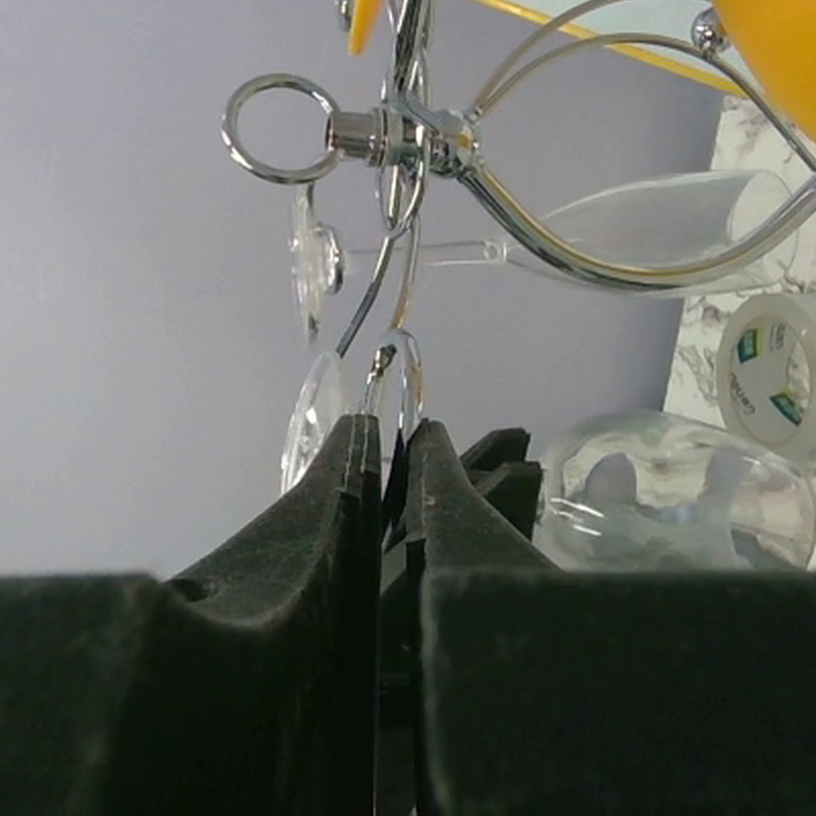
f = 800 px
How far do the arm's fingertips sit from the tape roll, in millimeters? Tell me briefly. Roughly 395 millimetres.
